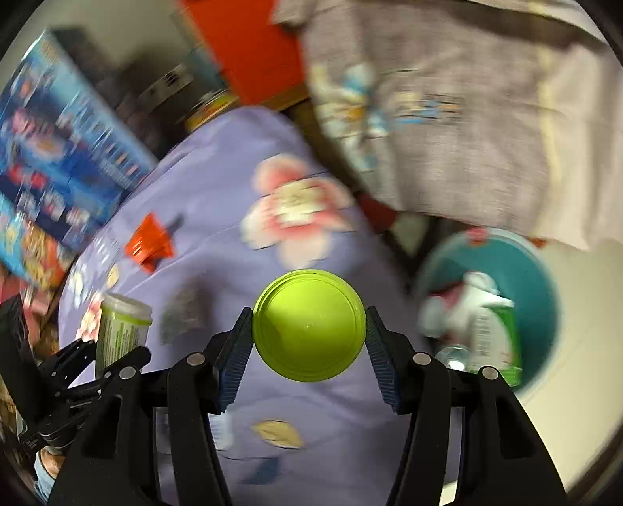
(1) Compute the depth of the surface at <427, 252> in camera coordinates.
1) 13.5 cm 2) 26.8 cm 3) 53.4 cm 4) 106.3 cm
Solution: 3) 53.4 cm
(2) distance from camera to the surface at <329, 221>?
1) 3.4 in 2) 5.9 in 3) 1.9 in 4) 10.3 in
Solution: 4) 10.3 in
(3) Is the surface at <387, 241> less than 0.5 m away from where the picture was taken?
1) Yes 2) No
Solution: 2) No
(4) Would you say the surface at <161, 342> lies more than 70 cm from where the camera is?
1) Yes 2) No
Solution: 2) No
